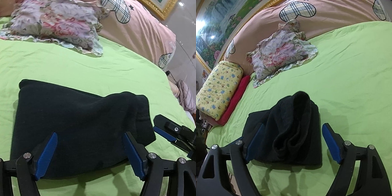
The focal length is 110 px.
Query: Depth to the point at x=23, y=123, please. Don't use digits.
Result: Twelve centimetres
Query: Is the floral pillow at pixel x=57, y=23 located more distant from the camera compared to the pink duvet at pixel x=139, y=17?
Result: No
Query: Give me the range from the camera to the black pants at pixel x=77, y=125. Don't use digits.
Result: Fourteen centimetres
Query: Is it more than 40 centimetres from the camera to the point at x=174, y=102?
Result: Yes
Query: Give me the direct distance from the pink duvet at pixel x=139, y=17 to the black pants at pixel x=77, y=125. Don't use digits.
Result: Seventy-three centimetres
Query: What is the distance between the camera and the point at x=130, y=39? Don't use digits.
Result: Sixty centimetres
